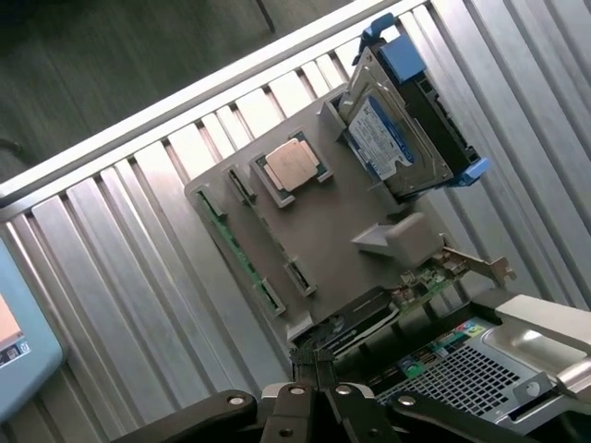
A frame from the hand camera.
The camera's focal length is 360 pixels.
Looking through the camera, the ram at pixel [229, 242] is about 13.6in away.
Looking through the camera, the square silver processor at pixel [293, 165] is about 14.2in away.
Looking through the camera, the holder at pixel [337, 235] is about 14.7in away.
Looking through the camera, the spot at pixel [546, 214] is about 15.4in away.
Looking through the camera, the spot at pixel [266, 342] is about 14.7in away.
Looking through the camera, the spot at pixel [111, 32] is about 48.6in away.
